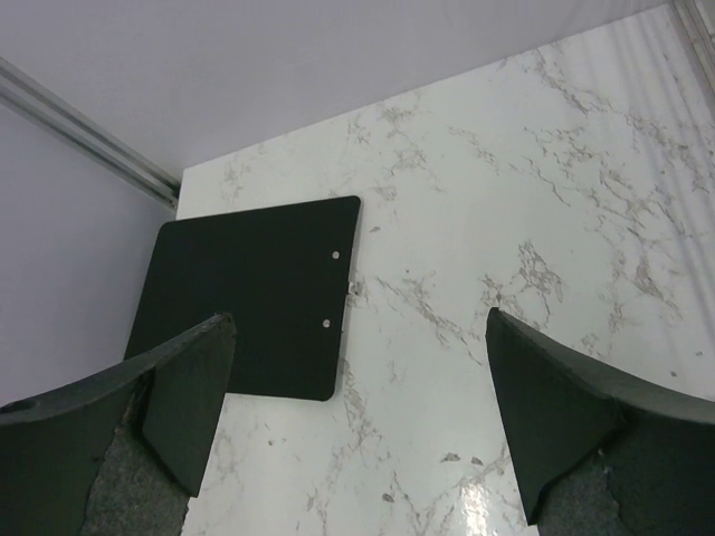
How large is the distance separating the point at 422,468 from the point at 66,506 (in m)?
0.325

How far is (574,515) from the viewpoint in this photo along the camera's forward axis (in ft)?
0.289

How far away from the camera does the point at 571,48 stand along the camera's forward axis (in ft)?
1.443

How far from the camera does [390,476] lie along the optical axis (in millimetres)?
361

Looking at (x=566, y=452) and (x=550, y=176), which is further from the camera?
(x=550, y=176)

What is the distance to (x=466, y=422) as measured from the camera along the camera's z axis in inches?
13.88

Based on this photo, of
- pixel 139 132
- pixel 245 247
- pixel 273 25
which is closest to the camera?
pixel 273 25

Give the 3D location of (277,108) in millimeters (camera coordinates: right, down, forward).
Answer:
(-105, -195, 529)

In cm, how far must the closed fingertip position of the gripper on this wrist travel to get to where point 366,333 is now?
27.1

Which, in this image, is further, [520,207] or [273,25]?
[273,25]

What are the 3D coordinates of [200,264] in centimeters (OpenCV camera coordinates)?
(-20.0, -0.7, 53.6)

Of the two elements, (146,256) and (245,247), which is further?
(146,256)

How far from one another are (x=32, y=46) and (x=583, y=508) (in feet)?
1.915

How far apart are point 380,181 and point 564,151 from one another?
0.602 feet

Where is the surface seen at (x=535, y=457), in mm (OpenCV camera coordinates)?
(43, 47, 108)

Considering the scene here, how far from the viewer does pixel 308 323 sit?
1.431 feet

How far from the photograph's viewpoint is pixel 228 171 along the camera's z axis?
1.915 feet

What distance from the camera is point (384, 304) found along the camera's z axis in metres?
0.421

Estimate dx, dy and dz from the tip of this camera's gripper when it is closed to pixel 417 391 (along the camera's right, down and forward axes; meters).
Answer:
(0.048, 0.087, 0.229)

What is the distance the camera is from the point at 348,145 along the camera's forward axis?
51.4cm

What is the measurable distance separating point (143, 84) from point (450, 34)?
0.340m

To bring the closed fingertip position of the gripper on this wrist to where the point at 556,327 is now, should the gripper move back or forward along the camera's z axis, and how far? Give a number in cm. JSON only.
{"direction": "forward", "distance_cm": 20.2}

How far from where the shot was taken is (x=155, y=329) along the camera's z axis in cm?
52.8

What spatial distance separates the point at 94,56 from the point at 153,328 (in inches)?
12.05

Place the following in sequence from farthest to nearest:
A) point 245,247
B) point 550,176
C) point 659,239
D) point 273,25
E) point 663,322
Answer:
point 245,247
point 273,25
point 550,176
point 659,239
point 663,322

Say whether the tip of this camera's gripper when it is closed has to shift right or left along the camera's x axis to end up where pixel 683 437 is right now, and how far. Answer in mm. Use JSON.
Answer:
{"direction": "right", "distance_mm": 44}

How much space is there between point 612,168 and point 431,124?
0.612 feet
